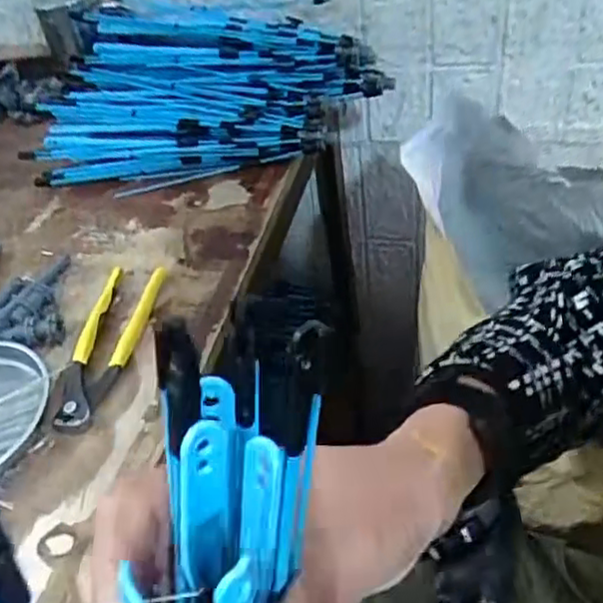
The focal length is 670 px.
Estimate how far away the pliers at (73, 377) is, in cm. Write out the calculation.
Edges: (158, 267), (74, 431)
Real size across the view ≈ 14.7 cm
Apparent size = √((158 - 74)² + (431 - 267)²) = 184 px
Depth = focal length × real size / apparent size = 670 × 14.7 / 184 = 53.5 cm
